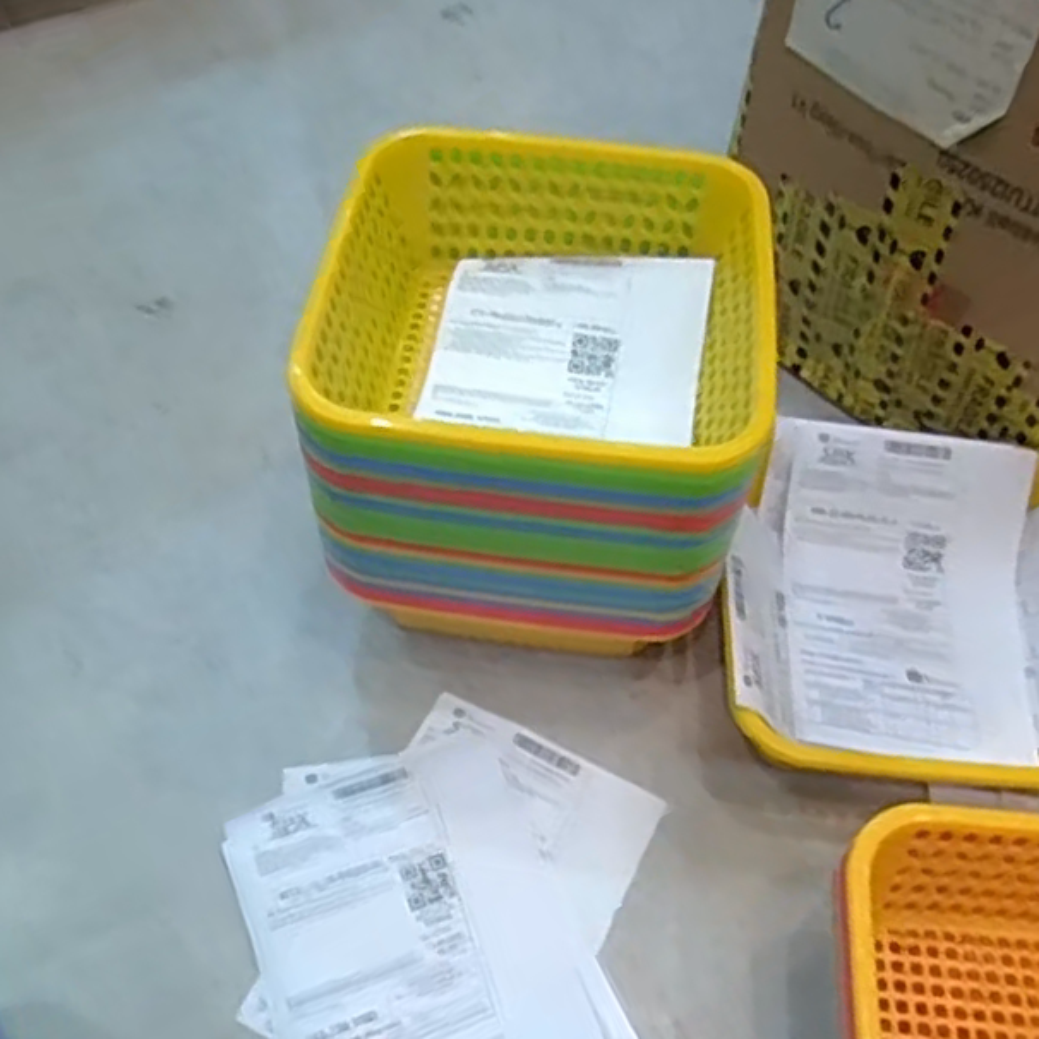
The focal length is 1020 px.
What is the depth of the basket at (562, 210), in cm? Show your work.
Endpoints: (305, 303), (777, 351)
Real span ~ 25.3 cm
Span in the image = sqrt((777 - 305)**2 + (351 - 303)**2) = 474 px
Depth = focal length * real span / span in the image = 1020 * 25.3 / 474 = 54.4 cm
